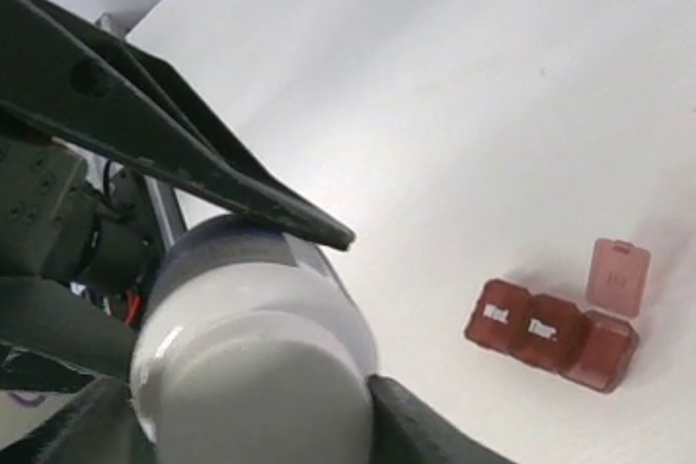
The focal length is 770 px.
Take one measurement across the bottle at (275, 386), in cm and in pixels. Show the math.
True size ≈ 4.5 cm
Endpoints: (138, 347), (370, 413)
Size in pixels = √((370 - 138)² + (413 - 347)²) = 241 px
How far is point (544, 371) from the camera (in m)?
0.429
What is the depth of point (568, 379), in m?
0.407
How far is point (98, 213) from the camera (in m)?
0.615
